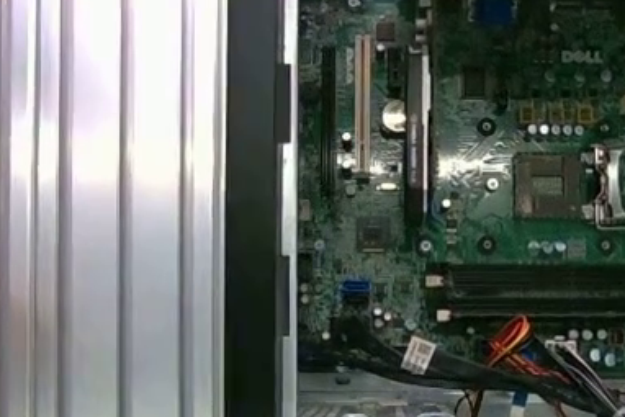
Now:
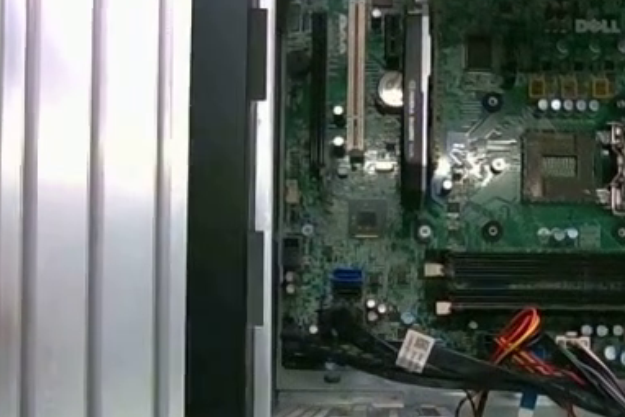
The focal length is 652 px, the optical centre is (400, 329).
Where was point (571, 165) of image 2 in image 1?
[559, 184]
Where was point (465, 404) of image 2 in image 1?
[463, 402]
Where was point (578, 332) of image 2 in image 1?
[565, 336]
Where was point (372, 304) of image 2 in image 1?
[378, 312]
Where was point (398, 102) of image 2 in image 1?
[400, 128]
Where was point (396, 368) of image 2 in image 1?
[401, 371]
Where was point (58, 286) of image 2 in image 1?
[91, 298]
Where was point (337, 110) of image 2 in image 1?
[346, 136]
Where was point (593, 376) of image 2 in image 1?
[577, 377]
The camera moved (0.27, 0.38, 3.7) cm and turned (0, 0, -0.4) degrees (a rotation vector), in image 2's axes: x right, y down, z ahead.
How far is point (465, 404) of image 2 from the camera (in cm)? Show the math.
Match in image 1: (463, 402)
Lens distortion: small
With the camera's turn undone = (463, 402) rotated by (0, 0, 0.4) degrees = (462, 402)
Parallax in x = 462 - 465 = -3 px, too small to triangulate
Depth ≈ 32.7 cm
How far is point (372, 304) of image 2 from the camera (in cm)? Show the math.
Match in image 1: (378, 312)
Lens distortion: small
With the camera's turn undone = (378, 312) rotated by (0, 0, 0.4) degrees = (378, 312)
Parallax in y = 312 - 304 = 8 px, too small to triangulate
Depth ≈ 35.8 cm
